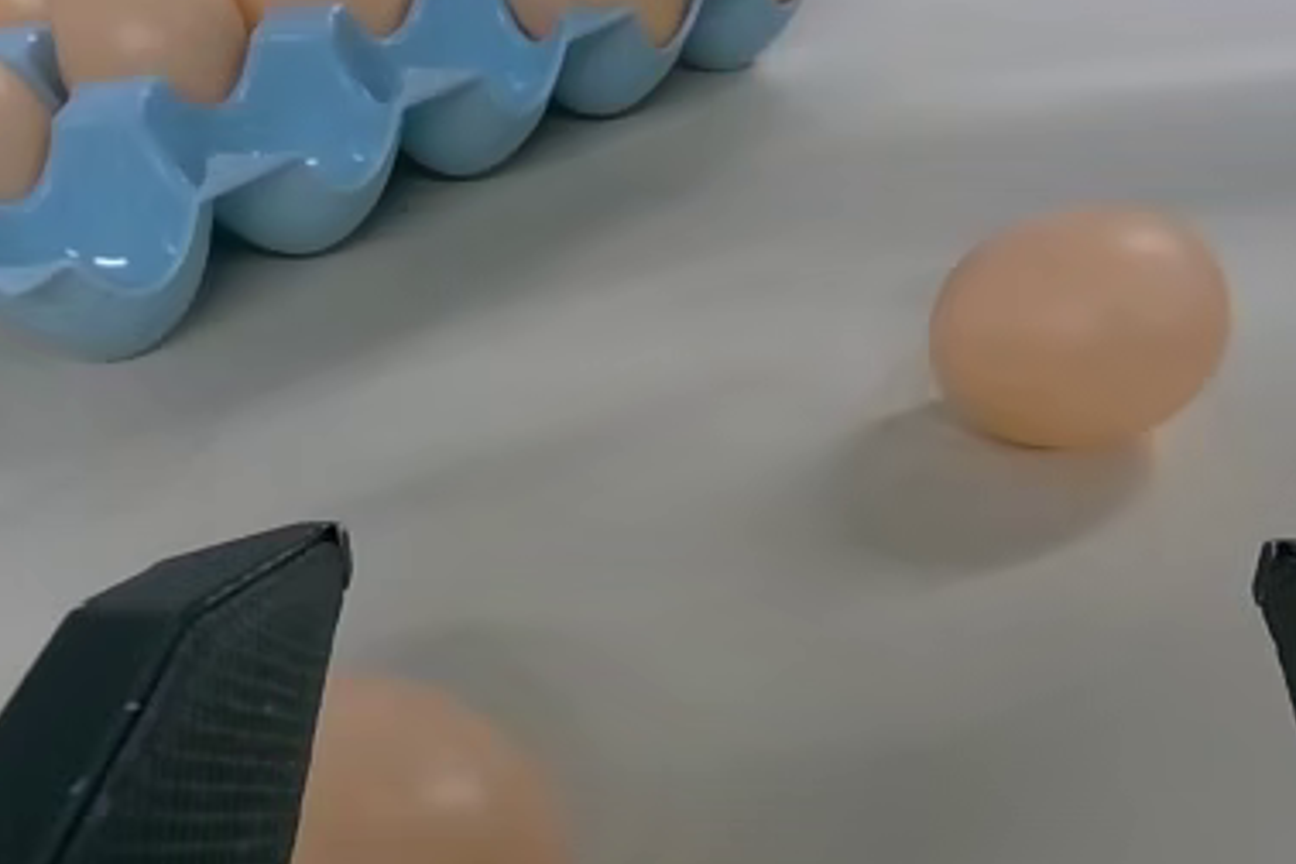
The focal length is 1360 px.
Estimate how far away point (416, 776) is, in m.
0.125
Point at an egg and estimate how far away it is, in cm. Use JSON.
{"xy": [142, 5], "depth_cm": 27.4}
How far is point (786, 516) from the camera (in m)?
0.208
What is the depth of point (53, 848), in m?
0.060
